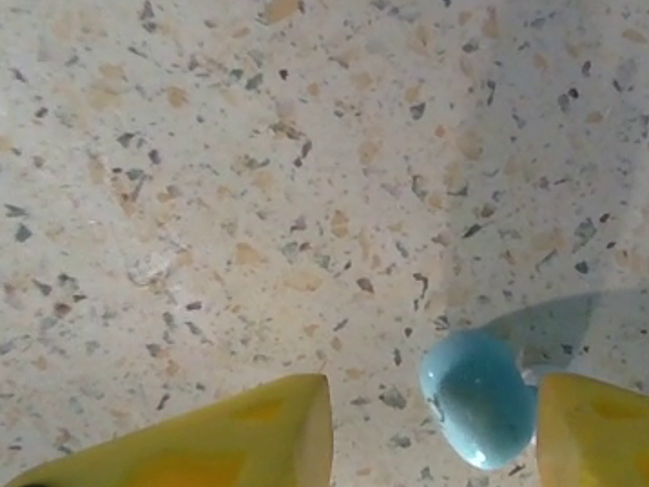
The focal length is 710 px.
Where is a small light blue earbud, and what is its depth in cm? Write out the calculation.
Pixel: (479, 397)
Edge pixels: (443, 340), (518, 455)
Apparent span = √((518 − 443)² + (455 − 340)²) = 137 px
Physical span ≈ 2.1 cm
Depth = focal length × physical span / apparent span = 710 × 2.1 / 137 = 10.9 cm
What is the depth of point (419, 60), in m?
0.10
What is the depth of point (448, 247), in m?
0.11
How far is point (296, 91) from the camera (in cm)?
10.4
